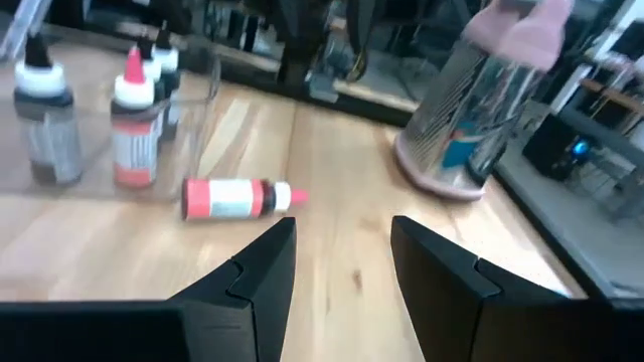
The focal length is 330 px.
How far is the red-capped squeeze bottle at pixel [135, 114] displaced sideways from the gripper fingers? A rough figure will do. 14 cm to the left
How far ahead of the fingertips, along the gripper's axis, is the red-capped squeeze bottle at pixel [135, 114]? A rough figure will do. around 14 cm
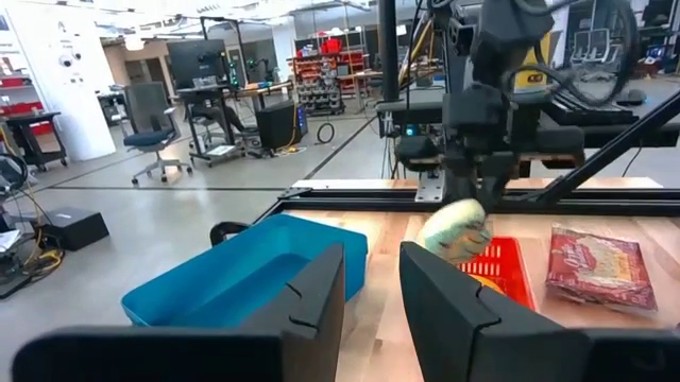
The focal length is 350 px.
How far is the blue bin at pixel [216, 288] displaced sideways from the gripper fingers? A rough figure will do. 19 cm to the left
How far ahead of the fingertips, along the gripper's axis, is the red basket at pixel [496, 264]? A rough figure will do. around 28 cm
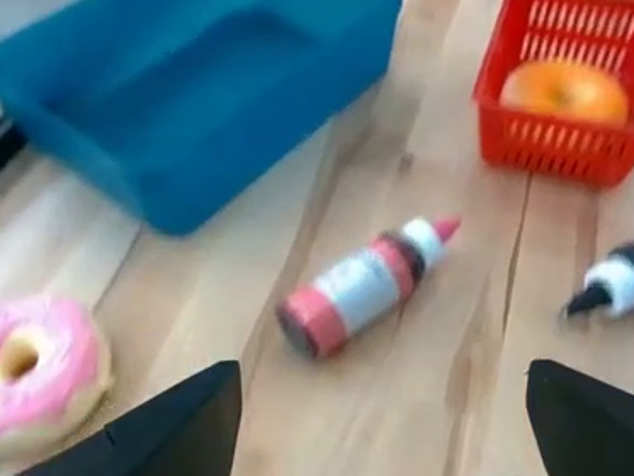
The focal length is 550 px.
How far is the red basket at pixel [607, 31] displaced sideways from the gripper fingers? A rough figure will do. 19 cm to the right
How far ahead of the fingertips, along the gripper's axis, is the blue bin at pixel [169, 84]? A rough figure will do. around 38 cm
